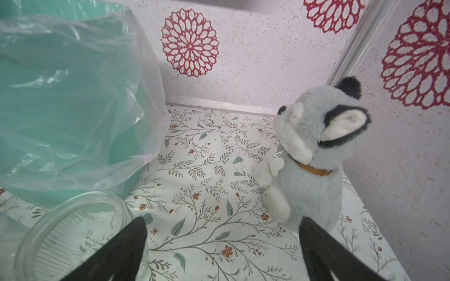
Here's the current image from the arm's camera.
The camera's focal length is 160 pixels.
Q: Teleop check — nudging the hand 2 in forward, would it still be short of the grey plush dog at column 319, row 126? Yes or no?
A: Yes
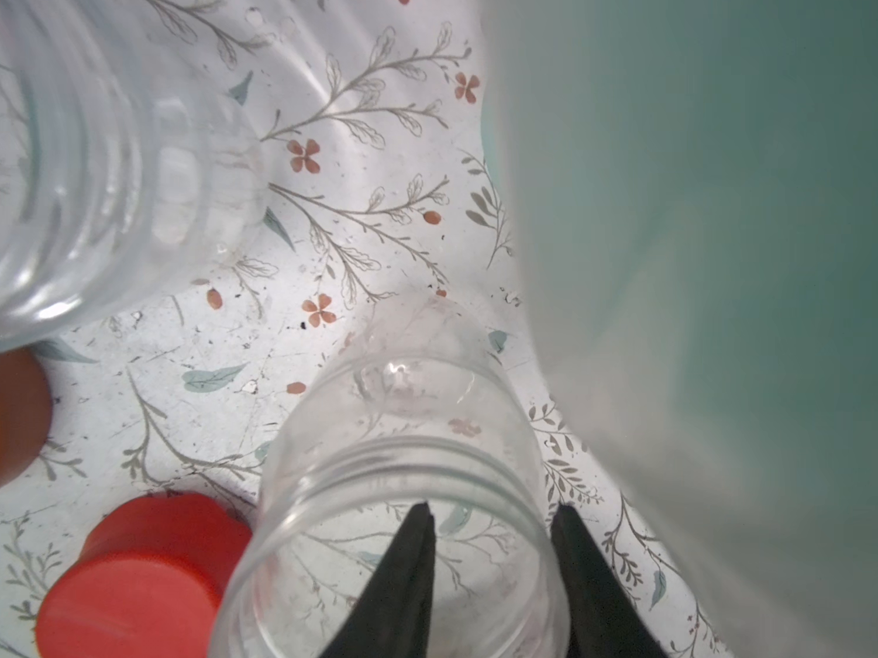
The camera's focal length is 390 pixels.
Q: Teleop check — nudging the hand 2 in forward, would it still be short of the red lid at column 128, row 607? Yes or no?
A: No
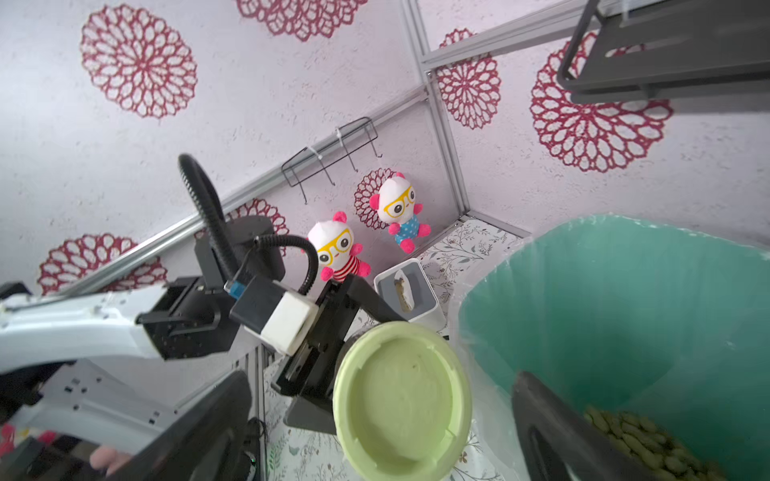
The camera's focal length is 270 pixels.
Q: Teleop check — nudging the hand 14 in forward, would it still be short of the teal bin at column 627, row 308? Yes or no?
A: No
